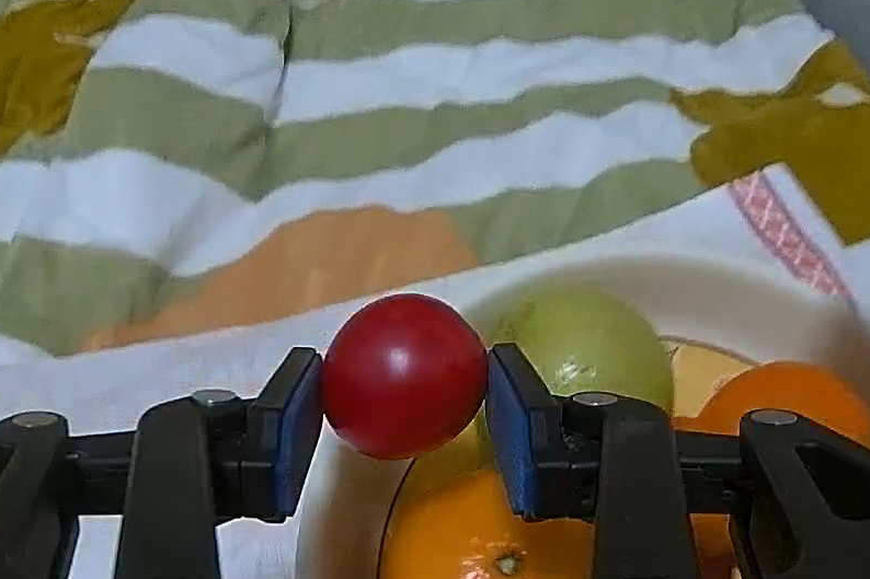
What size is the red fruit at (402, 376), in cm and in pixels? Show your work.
True size ≈ 3.2 cm
Edges: (341, 438), (461, 318)
Size in the image = √((461 − 341)² + (438 − 318)²) = 170 px
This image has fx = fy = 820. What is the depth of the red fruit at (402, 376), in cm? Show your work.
Depth = focal length × true size / size in the image = 820 × 3.2 / 170 = 15.4 cm
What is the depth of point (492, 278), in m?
0.236
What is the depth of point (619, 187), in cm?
48.2
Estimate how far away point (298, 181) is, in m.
0.549
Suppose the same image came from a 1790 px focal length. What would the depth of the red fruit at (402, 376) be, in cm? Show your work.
Depth = focal length × true size / size in the image = 1790 × 3.2 / 170 = 33.7 cm
